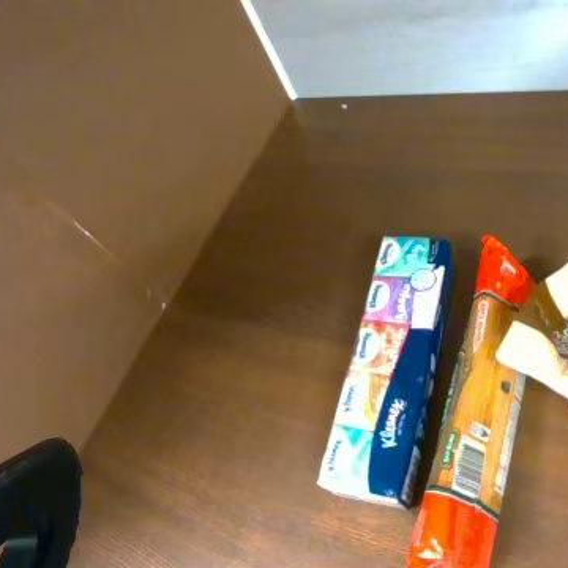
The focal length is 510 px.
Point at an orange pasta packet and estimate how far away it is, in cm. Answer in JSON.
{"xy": [461, 505], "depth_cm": 38.5}
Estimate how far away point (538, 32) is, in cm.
63.1
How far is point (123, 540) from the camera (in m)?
0.523
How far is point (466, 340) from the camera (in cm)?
46.3
